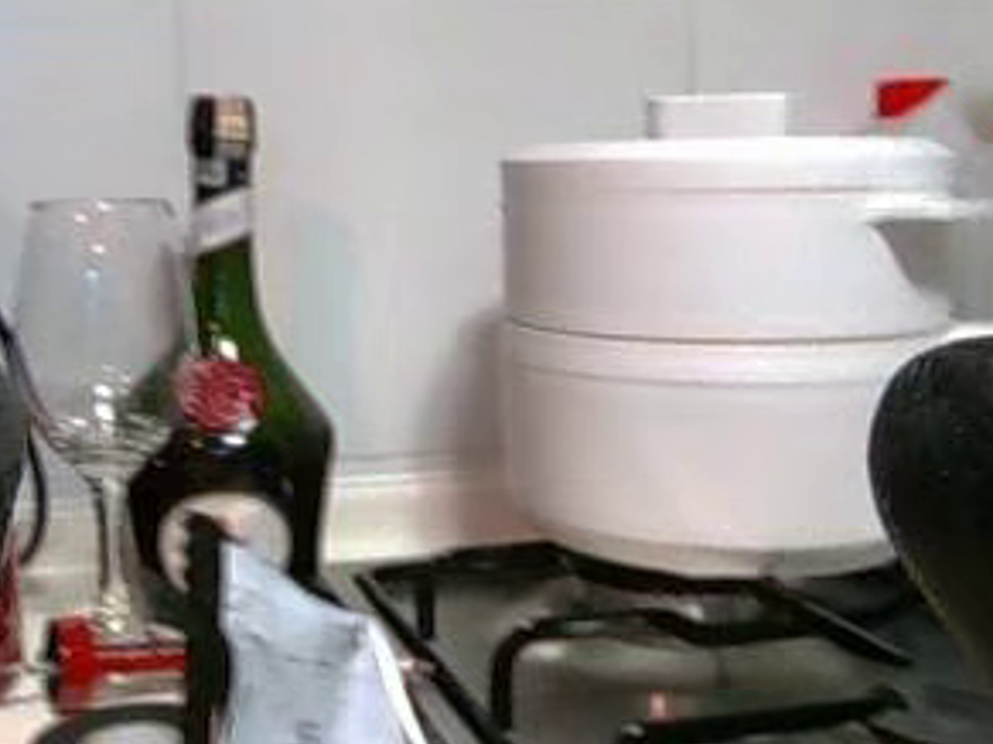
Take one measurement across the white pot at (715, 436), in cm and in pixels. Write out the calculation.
True size ≈ 8.9 cm
Opposite edges: (712, 575), (718, 346)
Size in the image = sqrt((718 - 712)^2 + (575 - 346)^2) = 229 px
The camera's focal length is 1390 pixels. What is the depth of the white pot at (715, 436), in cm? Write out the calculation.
Depth = focal length * true size / size in the image = 1390 * 8.9 / 229 = 54.0 cm
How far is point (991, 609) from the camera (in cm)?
8.9
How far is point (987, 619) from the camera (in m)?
0.090
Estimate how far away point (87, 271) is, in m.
0.589
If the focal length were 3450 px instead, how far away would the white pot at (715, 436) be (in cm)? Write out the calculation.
Depth = focal length * true size / size in the image = 3450 * 8.9 / 229 = 134.1 cm
